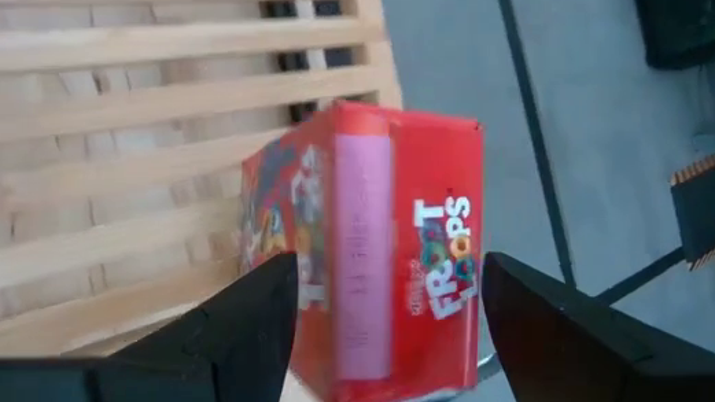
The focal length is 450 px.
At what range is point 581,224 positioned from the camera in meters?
1.72

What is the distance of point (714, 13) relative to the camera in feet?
6.26

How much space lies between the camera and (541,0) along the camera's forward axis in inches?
68.26

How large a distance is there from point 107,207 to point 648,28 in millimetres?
2462

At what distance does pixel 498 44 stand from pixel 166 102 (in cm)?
161.3

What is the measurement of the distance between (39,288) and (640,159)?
221.9cm

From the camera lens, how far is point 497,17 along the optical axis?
1.62 m

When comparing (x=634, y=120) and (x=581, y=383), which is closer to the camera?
(x=581, y=383)

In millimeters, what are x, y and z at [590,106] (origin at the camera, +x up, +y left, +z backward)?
(387, -953, -1811)

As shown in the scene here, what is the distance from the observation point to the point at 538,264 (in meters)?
1.59

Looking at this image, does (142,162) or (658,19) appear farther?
(658,19)

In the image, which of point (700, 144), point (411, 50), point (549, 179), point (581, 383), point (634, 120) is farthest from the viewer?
point (700, 144)

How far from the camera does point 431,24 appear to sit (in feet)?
4.82

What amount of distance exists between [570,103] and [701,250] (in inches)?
40.15

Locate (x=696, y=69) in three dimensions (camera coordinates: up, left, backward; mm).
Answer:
(657, -1690, -2207)

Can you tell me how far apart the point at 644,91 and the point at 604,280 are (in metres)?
0.90

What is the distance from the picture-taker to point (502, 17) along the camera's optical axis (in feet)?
5.34

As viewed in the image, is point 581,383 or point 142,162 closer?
point 581,383

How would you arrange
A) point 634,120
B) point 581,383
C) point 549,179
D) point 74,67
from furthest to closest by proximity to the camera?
point 634,120 > point 549,179 > point 74,67 > point 581,383

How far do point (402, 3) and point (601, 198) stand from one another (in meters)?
1.11

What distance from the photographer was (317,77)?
23.2 centimetres

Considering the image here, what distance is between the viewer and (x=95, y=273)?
21.6cm

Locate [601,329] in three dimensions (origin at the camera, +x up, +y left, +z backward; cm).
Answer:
(-1.9, -3.7, -6.7)
